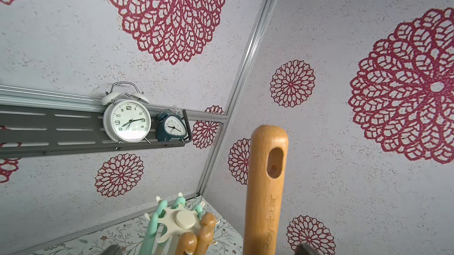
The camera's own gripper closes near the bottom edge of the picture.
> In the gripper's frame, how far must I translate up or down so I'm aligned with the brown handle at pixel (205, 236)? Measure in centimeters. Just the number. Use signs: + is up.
-10.6
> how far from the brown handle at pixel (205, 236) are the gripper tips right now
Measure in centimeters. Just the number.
14.4
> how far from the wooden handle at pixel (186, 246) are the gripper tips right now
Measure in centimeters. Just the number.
13.4
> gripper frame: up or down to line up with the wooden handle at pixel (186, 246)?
down
